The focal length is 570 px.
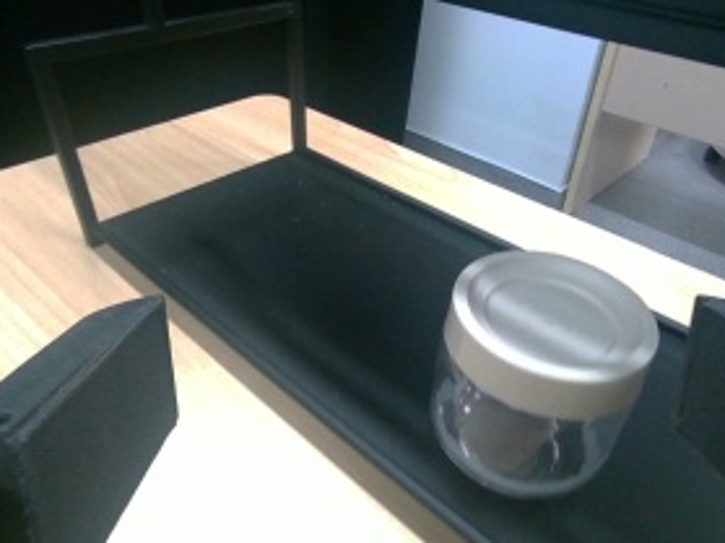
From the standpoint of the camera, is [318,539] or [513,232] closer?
[318,539]

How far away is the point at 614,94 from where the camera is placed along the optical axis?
139.7cm

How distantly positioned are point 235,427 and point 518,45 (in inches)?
58.90

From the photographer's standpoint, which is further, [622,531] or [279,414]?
[279,414]

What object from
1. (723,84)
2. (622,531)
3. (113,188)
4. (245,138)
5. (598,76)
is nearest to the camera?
(622,531)

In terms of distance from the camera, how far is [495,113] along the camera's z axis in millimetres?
1669

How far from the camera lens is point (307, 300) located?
0.351m

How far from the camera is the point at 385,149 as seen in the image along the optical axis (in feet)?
1.831

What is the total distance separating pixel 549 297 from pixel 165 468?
19.2 cm

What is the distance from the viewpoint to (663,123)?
1.351m

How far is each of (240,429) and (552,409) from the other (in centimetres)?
16.0

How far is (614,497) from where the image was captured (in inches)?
9.74

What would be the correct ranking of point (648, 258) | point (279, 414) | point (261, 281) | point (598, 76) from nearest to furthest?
point (279, 414) → point (261, 281) → point (648, 258) → point (598, 76)

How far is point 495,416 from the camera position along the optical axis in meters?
0.210

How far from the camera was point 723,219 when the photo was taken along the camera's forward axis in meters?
1.667

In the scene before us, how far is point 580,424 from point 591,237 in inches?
11.02

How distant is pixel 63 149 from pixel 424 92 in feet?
5.178

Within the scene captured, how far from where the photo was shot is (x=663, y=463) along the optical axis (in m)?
0.261

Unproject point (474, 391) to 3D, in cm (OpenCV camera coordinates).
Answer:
(4.2, 4.5, 21.2)

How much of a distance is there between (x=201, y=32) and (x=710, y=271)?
58.97 inches

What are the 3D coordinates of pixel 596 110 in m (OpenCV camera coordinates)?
(0.603, -0.415, 1.442)

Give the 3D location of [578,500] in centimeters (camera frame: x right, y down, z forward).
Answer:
(9.6, 10.2, 24.6)

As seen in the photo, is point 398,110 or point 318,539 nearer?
point 318,539
